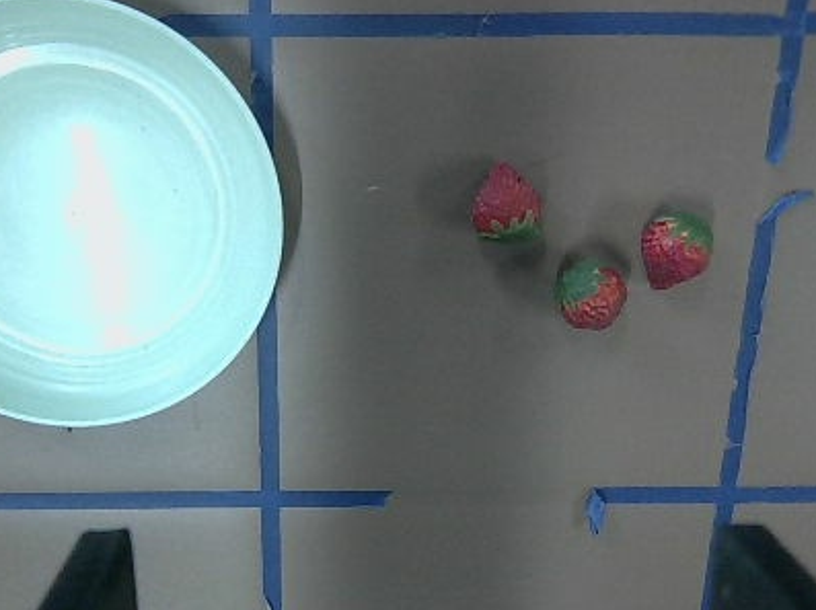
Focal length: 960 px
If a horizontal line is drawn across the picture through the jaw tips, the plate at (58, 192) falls above it.
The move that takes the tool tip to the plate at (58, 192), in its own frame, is 15.3 cm left, 3.6 cm up and 29.4 cm forward.
